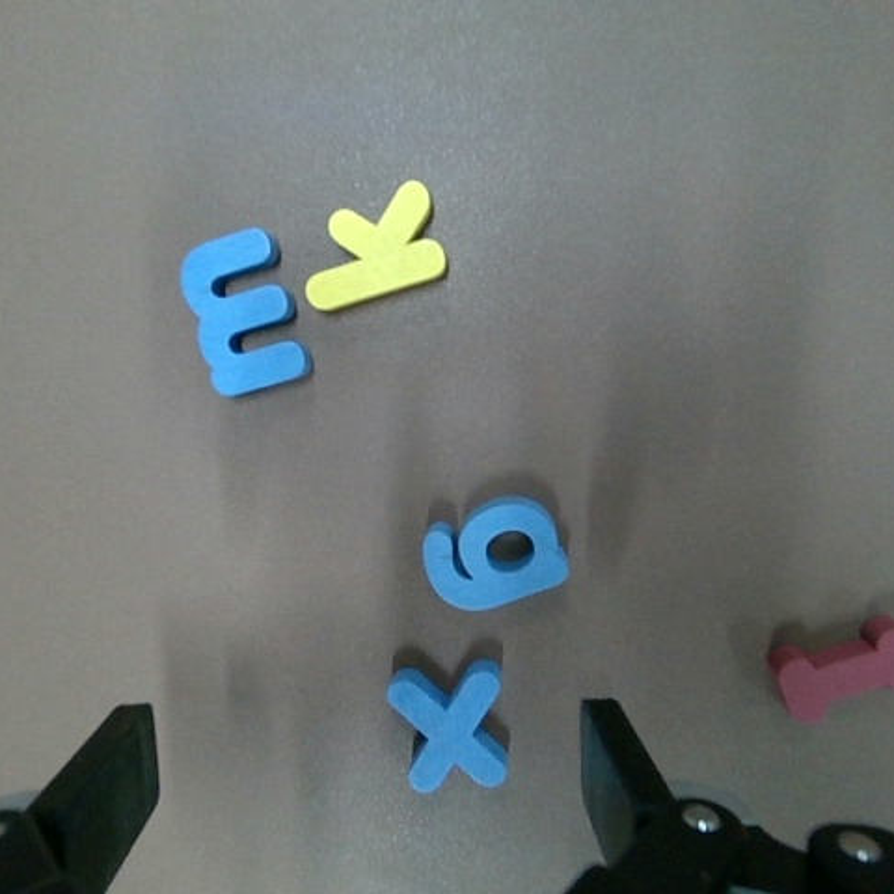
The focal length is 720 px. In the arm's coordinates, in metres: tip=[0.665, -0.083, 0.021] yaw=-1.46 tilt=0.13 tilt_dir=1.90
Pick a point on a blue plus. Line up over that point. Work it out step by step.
Blue plus: pixel (447, 721)
Going straight down, the gripper lands at: (386, 667)
Error right in the picture: about 0.016 m
Error up in the picture: about -0.011 m
Picture right, in the arm's axes = (cos(yaw), sin(yaw)) = (cos(-1.46), sin(-1.46)) = (0.111, -0.994)
Picture up, in the arm's axes = (-sin(yaw), cos(yaw)) = (0.994, 0.111)
Move = error right * picture right + error up * picture up = 0.016 * (0.111, -0.994) + (-0.011) * (0.994, 0.111) = (-0.009, -0.017) m
New position = tip + move = (0.665, -0.083) + (-0.009, -0.017) = (0.656, -0.100) m
Distance to move = sqrt((-0.009)^2 + (-0.017)^2) = 0.019 m
Lined up to begin with (within 0.02 m)? 0.019 < 0.02, so yes
